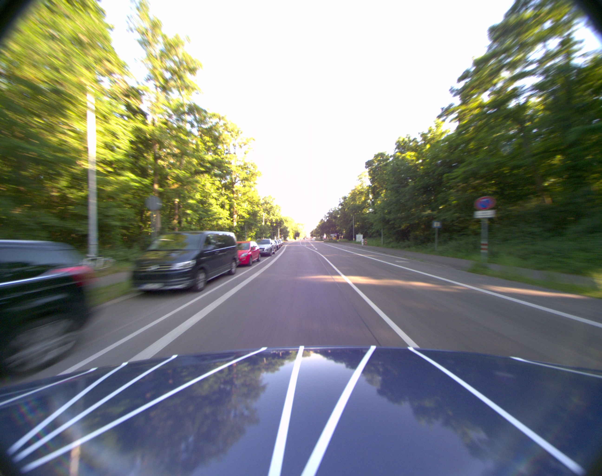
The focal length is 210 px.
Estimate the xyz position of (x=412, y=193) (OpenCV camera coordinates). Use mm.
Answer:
(11977, -5087, 22888)

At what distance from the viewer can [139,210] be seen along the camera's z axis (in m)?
20.4

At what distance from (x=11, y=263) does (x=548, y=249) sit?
1874cm

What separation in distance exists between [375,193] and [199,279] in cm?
4487

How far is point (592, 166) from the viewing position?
11415 millimetres

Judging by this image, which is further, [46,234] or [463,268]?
[463,268]

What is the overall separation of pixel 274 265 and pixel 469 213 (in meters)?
16.0

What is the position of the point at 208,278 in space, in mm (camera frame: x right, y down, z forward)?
(-3139, 1275, 7102)

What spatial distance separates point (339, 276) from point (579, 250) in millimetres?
11555

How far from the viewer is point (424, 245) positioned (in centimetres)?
2397

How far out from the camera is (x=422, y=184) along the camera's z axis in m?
20.2

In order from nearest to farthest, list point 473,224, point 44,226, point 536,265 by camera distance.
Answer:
point 44,226
point 536,265
point 473,224

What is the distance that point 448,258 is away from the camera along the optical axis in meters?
16.4

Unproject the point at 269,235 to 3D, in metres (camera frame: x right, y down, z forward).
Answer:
(-10.93, -1.65, 71.57)

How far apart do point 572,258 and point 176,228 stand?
2413cm

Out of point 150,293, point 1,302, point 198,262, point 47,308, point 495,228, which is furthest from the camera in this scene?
point 495,228

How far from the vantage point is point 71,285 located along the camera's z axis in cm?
307

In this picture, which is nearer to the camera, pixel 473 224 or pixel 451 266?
pixel 451 266

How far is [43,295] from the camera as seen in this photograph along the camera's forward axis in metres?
2.75

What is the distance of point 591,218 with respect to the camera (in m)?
11.3

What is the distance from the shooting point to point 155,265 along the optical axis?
5.81 meters

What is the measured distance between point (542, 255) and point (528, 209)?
5.30 meters

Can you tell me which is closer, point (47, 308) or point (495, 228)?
point (47, 308)
